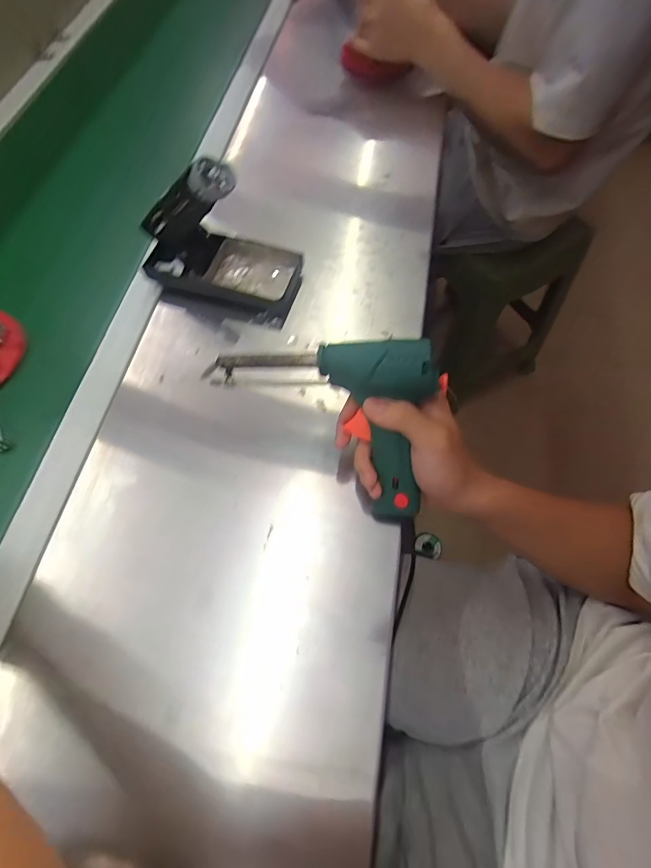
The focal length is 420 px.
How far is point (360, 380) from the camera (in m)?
0.326
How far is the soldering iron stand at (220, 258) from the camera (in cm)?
44.8
